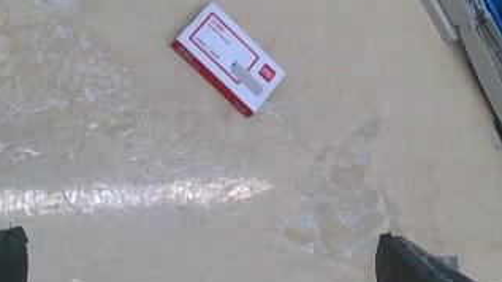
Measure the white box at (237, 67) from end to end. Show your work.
True size ≈ 6.7 cm
Edges: (191, 23), (268, 96)
Size in the image = √((268 - 191)² + (96 - 23)²) = 106 px
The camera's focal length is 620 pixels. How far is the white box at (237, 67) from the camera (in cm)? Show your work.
Depth = focal length × true size / size in the image = 620 × 6.7 / 106 = 39.2 cm
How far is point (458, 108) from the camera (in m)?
0.49
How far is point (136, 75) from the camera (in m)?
0.37
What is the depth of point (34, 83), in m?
0.35
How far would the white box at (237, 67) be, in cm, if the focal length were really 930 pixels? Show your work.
Depth = focal length × true size / size in the image = 930 × 6.7 / 106 = 58.8 cm
